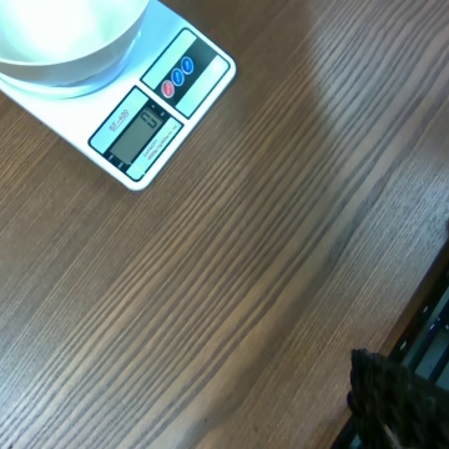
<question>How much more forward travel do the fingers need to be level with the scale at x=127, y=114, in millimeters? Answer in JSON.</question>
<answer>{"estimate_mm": 281}</answer>
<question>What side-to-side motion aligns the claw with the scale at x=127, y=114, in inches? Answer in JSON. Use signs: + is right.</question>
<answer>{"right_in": -1.4}</answer>
